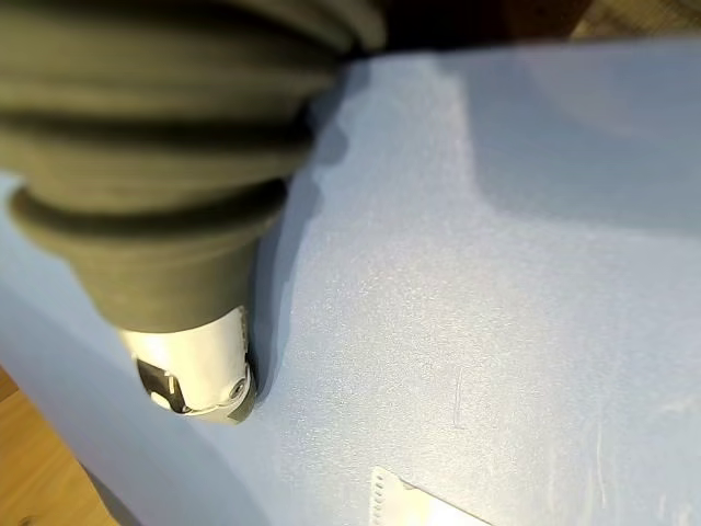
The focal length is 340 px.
In this photo, does the surface at column 305, row 48 lie less than 0.026m from the point the shot was taken from?
no
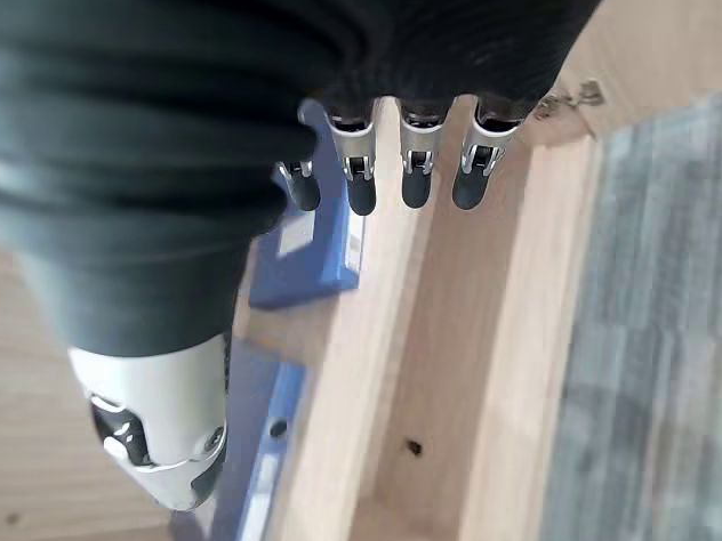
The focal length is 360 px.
In this photo, does the surface at column 85, row 490 lie less than 0.26m from the point the shot was taken from?
no
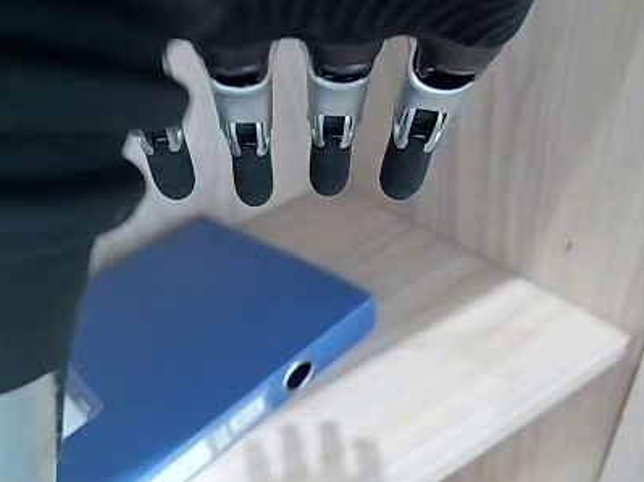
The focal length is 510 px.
In this photo, does the surface at column 315, row 444 lie less than 0.13m from the point the shot was taken from?
no
